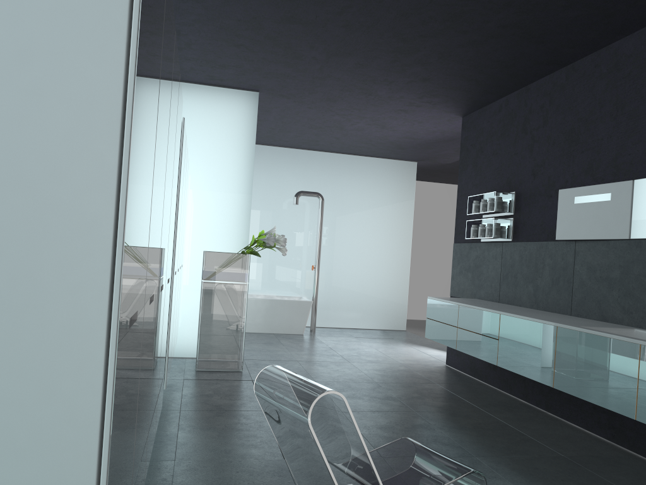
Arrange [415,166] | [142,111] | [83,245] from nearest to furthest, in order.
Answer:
[83,245], [142,111], [415,166]

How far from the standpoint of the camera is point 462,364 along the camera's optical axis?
802cm

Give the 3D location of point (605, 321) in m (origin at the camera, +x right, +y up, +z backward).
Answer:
(2.67, -0.63, -5.27)

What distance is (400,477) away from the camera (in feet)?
10.7

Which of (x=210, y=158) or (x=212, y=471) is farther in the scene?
(x=210, y=158)

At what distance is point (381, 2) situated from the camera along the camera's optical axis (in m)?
4.93

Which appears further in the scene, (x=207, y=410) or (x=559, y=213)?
(x=559, y=213)

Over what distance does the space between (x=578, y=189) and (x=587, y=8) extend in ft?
5.62

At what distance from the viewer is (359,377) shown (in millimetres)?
7188

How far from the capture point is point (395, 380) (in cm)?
718

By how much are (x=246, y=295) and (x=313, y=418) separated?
3.95 m

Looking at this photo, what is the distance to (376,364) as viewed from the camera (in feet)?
26.8

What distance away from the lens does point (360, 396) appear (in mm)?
6200

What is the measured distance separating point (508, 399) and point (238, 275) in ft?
11.8

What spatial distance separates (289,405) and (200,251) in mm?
5209

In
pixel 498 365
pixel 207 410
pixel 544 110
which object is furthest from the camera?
pixel 544 110

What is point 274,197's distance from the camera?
11799 mm

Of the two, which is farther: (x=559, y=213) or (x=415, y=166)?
(x=415, y=166)

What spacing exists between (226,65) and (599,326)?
16.7ft

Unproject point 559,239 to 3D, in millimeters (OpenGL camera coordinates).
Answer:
(2478, 158, -5867)

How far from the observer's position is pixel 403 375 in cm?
754

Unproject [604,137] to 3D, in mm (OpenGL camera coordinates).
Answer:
(2760, 1149, -5480)

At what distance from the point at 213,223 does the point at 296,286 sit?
4403 mm
